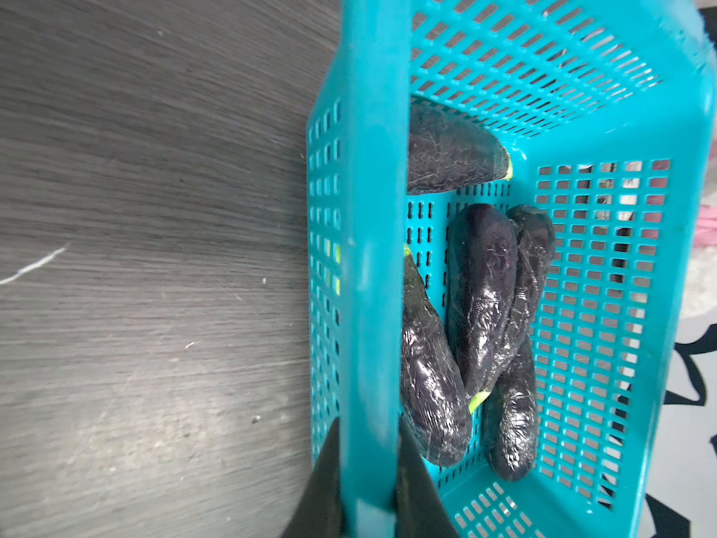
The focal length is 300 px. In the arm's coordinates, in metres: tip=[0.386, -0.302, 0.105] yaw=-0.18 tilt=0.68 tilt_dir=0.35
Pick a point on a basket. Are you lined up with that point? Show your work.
Basket: at (586, 80)
Where the gripper would land if it went straight down: (274, 343)
Gap right in the image ≈ 0.138 m
Gap up in the image ≈ 0.127 m
Image right, in the arm's axes = (cos(yaw), sin(yaw)) = (cos(-0.18), sin(-0.18)) = (0.984, -0.179)
Image up, in the arm's axes = (-sin(yaw), cos(yaw)) = (0.179, 0.984)
Move = gap right * image right + gap up * image up = 0.138 * (0.984, -0.179) + 0.127 * (0.179, 0.984) = (0.159, 0.100) m
Goal = tip + move = (0.386, -0.302) + (0.159, 0.100) = (0.545, -0.202) m
Distance to move = sqrt(0.159^2 + 0.100^2) = 0.188 m
Lined up (within 0.02 m)? 0.188 >= 0.02, so no
